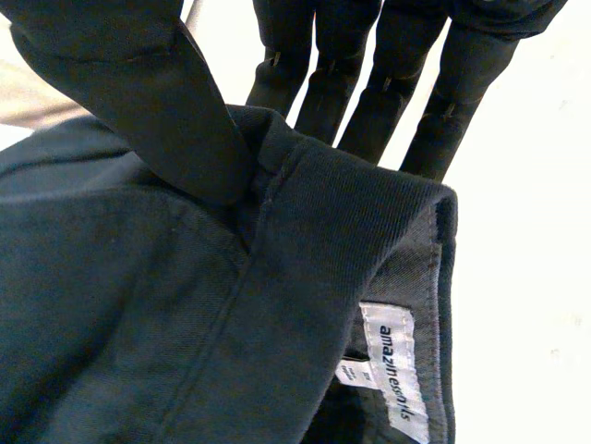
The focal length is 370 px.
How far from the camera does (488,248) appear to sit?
1.877 feet

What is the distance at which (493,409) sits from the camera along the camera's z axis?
1.722 feet

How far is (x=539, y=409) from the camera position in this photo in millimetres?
546

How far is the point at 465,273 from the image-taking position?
0.590 meters

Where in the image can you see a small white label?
(395,364)

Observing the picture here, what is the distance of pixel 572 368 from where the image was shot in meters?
0.521

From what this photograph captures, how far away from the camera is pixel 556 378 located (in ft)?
1.749

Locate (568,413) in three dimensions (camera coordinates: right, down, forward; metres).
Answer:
(0.403, 0.283, 0.527)

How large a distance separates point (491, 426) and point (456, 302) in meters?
0.181

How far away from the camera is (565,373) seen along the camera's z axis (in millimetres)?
526

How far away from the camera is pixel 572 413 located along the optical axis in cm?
52.5

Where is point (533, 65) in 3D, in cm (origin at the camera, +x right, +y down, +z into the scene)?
(35.4, -22.5, 52.9)

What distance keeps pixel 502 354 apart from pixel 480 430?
0.144m

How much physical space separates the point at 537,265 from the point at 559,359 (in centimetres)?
14.0

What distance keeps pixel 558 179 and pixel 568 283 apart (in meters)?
0.150
